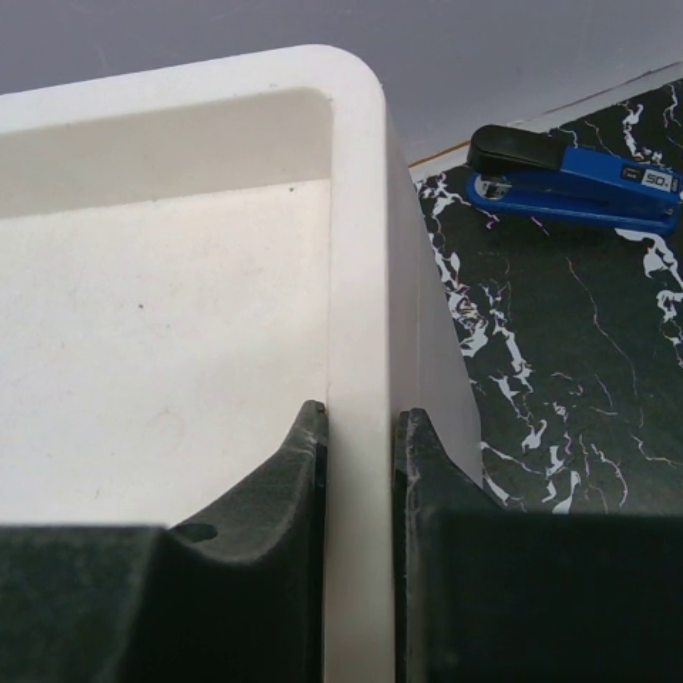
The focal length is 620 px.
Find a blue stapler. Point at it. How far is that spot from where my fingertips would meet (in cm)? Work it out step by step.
Where the fingertips would meet: pixel (369, 421), depth ≈ 14.9 cm
Blue stapler: pixel (574, 179), depth ≈ 42.5 cm
Ahead = object depth - fingertip depth = 42.5 - 14.9 = 27.6 cm
Right of the fingertips ≈ 12.6 cm
Down from the fingertips ≈ -13.3 cm
Total distance = √(ahead² + right² + down²) = √(27.6² + 12.6² + (-13.3)²) = 33.1 cm
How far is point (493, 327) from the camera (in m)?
0.435
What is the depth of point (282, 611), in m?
0.067
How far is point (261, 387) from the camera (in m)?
0.172
